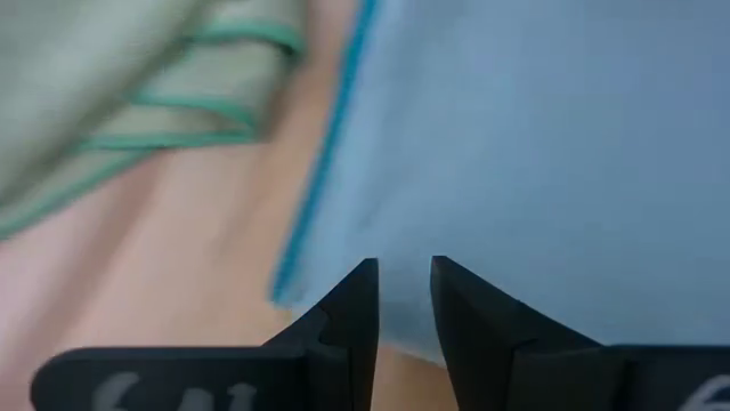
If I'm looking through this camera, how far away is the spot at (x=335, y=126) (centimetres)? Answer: 14.5 centimetres.
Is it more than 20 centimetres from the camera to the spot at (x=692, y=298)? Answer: No.
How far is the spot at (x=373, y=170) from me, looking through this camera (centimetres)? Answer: 13.3 centimetres.
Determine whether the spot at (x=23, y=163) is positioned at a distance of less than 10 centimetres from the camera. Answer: No.
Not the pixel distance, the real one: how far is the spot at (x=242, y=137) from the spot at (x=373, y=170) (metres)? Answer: 0.061 metres.
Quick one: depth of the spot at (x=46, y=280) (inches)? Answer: 7.0 inches.
